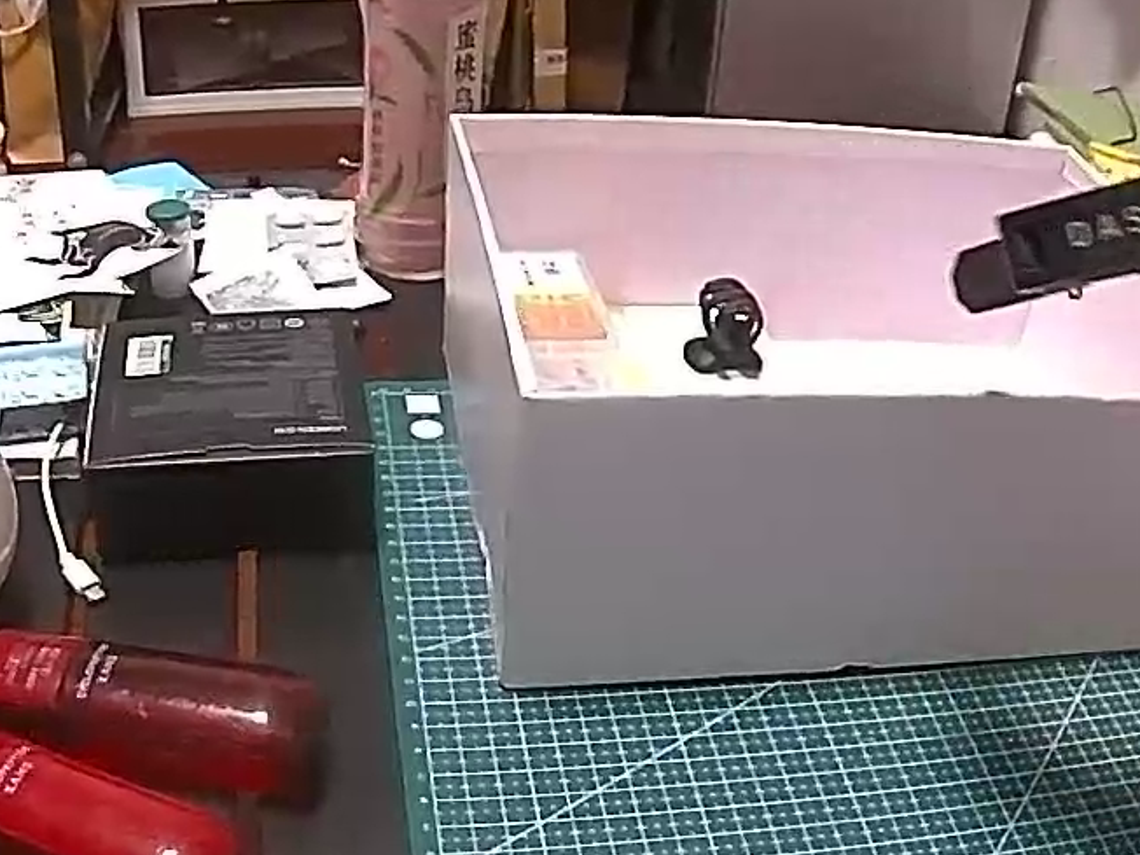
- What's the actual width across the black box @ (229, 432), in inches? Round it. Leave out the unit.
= 4
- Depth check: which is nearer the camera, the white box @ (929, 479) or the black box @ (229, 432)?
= white box
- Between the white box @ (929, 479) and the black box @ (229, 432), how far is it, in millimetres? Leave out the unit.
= 237
